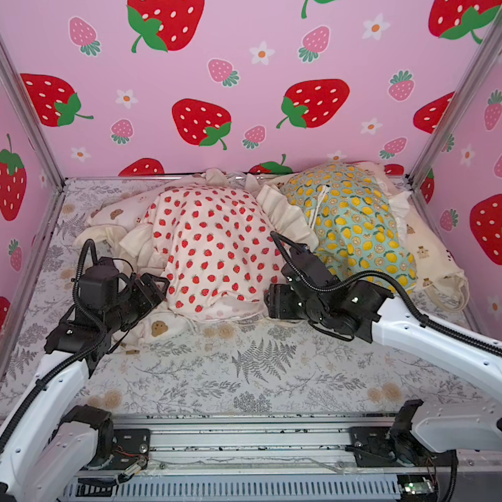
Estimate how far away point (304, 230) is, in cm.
90.4
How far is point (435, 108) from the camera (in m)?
1.079
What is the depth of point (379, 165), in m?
1.229
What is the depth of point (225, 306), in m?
0.876
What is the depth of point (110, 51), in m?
0.957
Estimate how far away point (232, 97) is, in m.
1.060
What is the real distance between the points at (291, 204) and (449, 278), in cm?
45.8
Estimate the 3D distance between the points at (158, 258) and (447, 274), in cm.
72.5
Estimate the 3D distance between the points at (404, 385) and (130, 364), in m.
0.621
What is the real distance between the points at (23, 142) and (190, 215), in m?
0.587
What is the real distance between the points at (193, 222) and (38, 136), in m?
0.579
